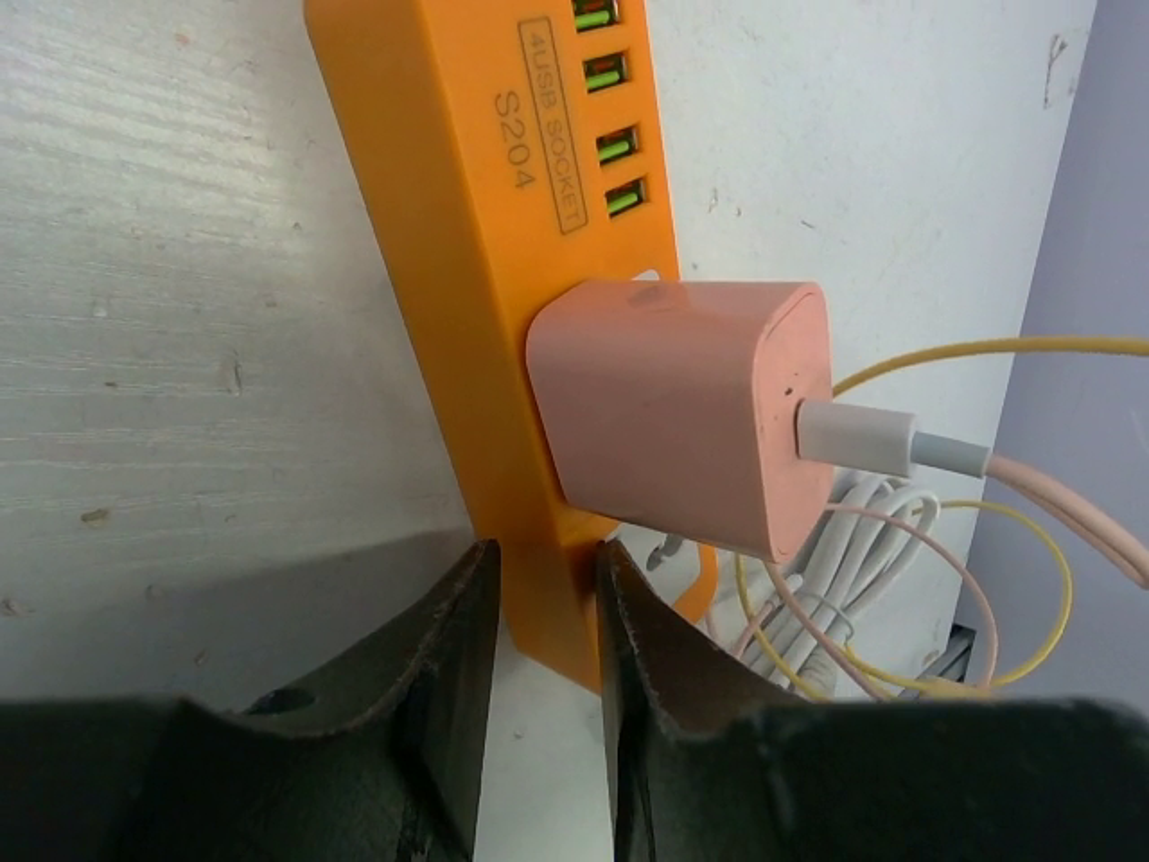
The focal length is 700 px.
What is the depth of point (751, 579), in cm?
27.8
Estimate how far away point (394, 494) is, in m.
0.144
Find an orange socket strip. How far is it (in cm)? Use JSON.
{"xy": [449, 270], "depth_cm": 11.8}
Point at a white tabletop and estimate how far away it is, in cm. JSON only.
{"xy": [180, 270], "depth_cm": 10.6}
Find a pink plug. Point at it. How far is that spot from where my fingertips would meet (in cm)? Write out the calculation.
Where the fingertips would meet: at (547, 552), depth ~ 14.8 cm
Pink plug: at (683, 413), depth ~ 10.3 cm
Forward = object depth - fingertip depth = 10.3 - 14.8 = -4.5 cm
Right of the fingertips ~ 2.2 cm
Down from the fingertips ~ -2.8 cm
Distance = sqrt(forward**2 + right**2 + down**2) = sqrt((-4.5)**2 + 2.2**2 + (-2.8)**2) = 5.7 cm
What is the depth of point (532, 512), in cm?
13.9
